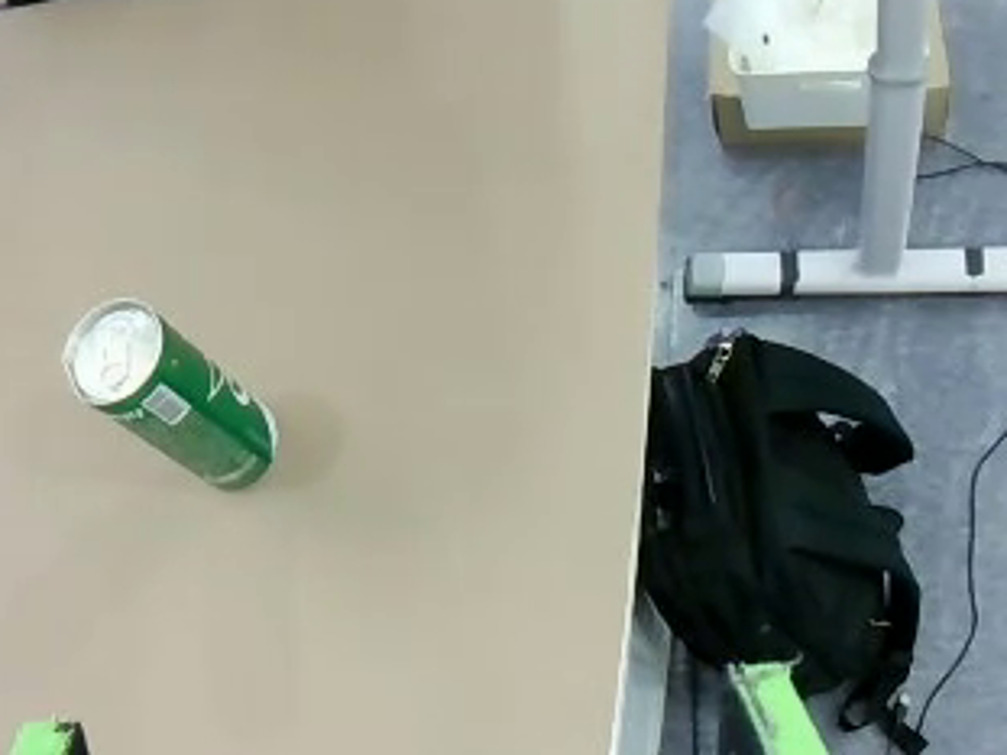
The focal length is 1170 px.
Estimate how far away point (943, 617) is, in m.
1.29
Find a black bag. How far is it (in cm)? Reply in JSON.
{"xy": [775, 565], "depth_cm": 105.1}
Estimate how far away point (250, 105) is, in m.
0.74
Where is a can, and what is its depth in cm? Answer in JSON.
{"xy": [134, 364], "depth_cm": 52.2}
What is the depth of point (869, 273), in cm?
146.0
